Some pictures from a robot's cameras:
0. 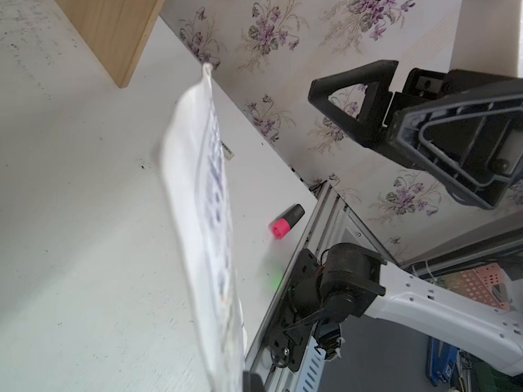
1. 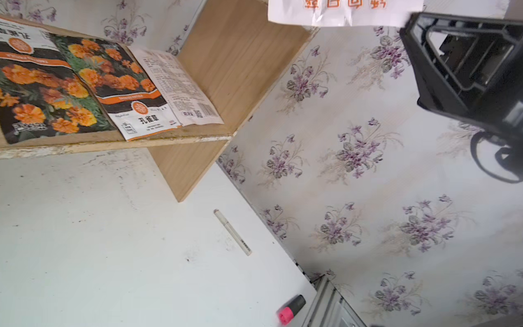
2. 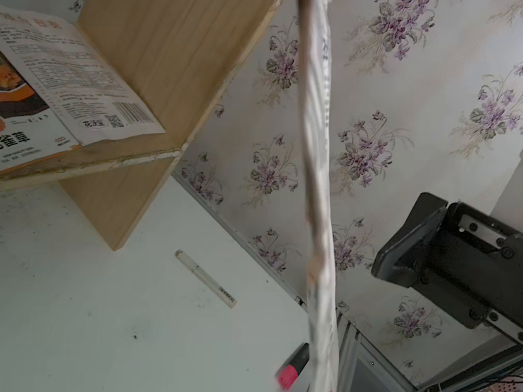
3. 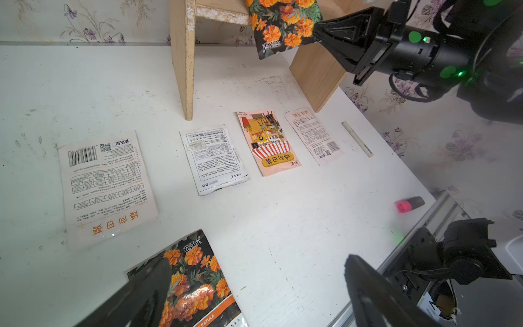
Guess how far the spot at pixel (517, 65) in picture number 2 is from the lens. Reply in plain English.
The distance from the camera to the spot at pixel (517, 65) in picture number 2 is 53.5 cm.
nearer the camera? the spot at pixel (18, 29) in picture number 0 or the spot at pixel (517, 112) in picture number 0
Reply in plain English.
Of the spot at pixel (18, 29) in picture number 0 and the spot at pixel (517, 112) in picture number 0, the one in front from the camera's view is the spot at pixel (517, 112) in picture number 0.
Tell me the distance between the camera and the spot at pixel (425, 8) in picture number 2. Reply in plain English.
The distance between the lens and the spot at pixel (425, 8) in picture number 2 is 56.6 cm.
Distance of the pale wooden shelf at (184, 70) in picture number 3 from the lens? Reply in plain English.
Looking through the camera, the pale wooden shelf at (184, 70) in picture number 3 is about 32.6 cm away.
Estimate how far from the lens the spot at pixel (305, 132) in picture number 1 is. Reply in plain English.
Relative to the camera, the spot at pixel (305, 132) in picture number 1 sits at a depth of 78.1 cm.
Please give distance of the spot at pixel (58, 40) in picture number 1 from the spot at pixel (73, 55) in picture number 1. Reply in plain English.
The vector from the spot at pixel (58, 40) in picture number 1 to the spot at pixel (73, 55) in picture number 1 has a length of 2.5 cm.
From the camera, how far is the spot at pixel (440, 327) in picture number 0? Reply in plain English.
The spot at pixel (440, 327) in picture number 0 appears at a camera distance of 41.6 cm.
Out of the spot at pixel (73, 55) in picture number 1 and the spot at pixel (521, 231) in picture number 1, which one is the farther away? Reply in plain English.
Of the spot at pixel (73, 55) in picture number 1 and the spot at pixel (521, 231) in picture number 1, the more distant from the viewpoint is the spot at pixel (521, 231) in picture number 1.
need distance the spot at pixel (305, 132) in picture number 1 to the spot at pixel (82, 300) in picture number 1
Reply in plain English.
The 3D distance between the spot at pixel (305, 132) in picture number 1 and the spot at pixel (82, 300) in picture number 1 comes to 62.0 cm.
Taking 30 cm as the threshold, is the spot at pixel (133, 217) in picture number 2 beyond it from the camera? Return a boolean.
True
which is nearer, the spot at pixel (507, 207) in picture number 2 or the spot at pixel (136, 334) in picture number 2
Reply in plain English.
Of the spot at pixel (507, 207) in picture number 2 and the spot at pixel (136, 334) in picture number 2, the camera is closer to the spot at pixel (507, 207) in picture number 2.
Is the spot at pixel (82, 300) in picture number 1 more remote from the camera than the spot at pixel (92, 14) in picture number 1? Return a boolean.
False
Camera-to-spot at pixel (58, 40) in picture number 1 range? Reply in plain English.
Seen from the camera, the spot at pixel (58, 40) in picture number 1 lies at a depth of 35.1 cm.
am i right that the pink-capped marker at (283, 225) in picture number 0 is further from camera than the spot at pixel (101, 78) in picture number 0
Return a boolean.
True
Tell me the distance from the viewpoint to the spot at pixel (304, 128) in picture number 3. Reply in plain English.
The spot at pixel (304, 128) in picture number 3 has a depth from the camera of 52.2 cm.
